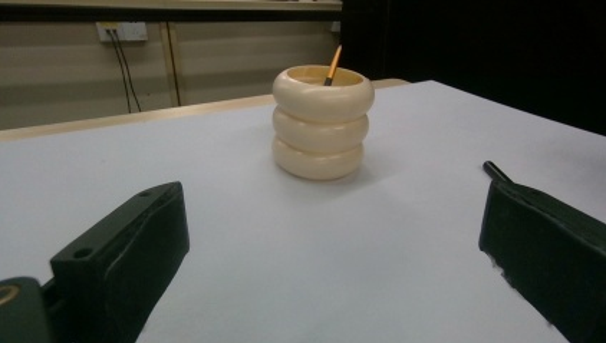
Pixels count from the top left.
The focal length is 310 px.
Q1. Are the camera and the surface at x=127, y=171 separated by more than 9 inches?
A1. Yes.

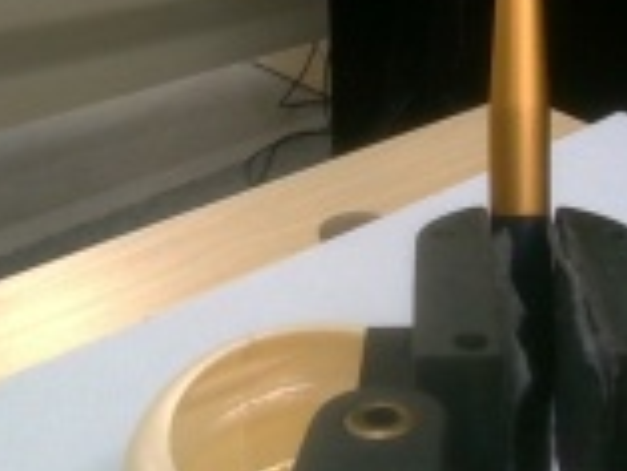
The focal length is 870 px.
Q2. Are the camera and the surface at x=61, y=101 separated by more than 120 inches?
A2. No.

